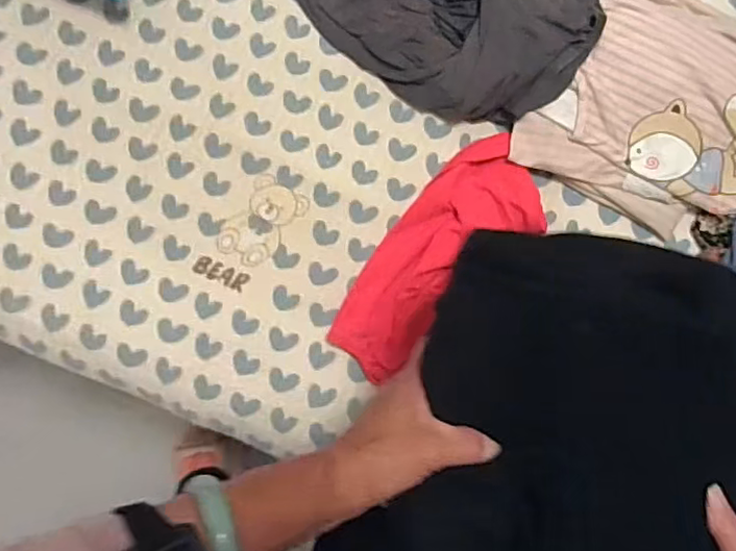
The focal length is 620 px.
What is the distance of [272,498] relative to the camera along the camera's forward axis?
0.385 metres

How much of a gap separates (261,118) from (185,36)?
0.440 ft

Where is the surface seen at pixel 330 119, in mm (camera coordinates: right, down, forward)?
(-38, -187, 747)

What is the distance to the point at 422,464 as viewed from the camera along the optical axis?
41.9 cm

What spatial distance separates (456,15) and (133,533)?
60.0cm

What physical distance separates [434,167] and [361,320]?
0.196 metres

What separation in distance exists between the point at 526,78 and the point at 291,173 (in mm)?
292

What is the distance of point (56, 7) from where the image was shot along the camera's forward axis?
0.782 meters

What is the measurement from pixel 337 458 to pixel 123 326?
0.427 metres

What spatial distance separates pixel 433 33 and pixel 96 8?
38.9 cm

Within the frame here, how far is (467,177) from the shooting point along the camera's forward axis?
27.63 inches

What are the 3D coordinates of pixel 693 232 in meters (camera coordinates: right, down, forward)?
(0.399, -0.052, 0.697)

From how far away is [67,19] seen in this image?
2.560 feet

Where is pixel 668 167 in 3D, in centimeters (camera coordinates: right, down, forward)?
(35.5, -12.8, 67.2)

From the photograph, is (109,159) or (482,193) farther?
(109,159)

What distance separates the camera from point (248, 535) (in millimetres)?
373

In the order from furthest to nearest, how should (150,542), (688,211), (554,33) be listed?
(688,211) > (554,33) > (150,542)

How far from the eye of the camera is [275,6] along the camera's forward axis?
75.8cm

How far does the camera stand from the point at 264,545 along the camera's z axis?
0.376 meters

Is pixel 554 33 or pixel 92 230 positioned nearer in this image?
pixel 554 33

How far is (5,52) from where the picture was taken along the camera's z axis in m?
0.783

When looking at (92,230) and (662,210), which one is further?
(92,230)

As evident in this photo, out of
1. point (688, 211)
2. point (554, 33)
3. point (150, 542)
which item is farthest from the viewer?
point (688, 211)
